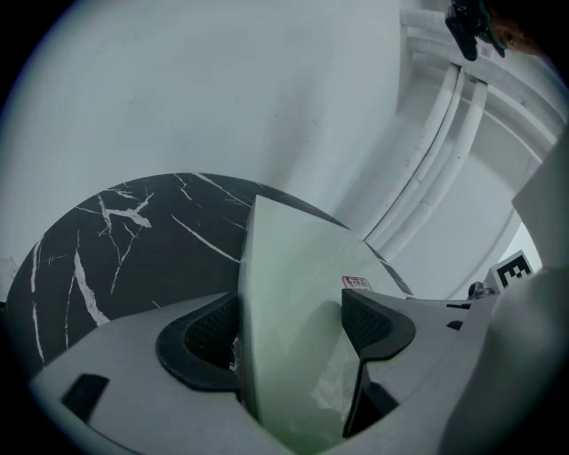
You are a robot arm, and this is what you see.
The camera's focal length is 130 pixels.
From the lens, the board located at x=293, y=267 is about 11 cm away.
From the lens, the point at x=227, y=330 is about 7 cm away.
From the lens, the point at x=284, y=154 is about 43 cm away.
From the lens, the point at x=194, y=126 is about 23 cm away.
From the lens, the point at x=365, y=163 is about 80 cm away.
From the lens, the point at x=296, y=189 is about 59 cm away.
